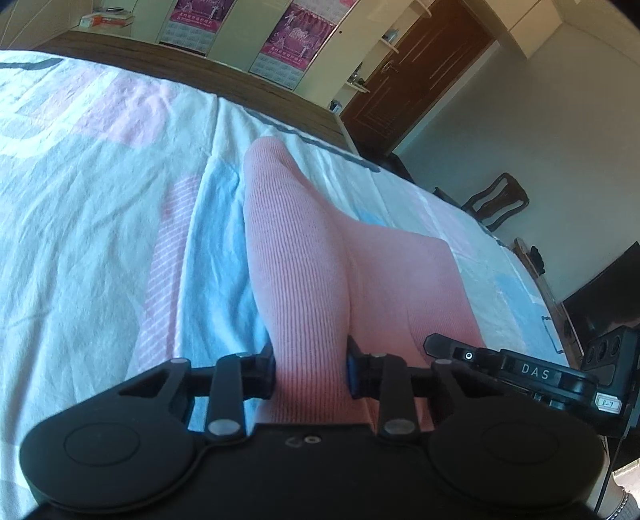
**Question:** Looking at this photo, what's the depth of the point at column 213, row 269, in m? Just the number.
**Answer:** 0.204

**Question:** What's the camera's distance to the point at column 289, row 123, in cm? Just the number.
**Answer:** 131.9

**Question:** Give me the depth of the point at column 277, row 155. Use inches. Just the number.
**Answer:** 7.8

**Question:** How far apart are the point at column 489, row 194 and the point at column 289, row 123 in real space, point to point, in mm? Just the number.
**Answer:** 1921

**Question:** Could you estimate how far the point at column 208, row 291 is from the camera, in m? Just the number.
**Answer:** 0.193

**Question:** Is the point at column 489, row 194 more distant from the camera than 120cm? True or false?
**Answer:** True

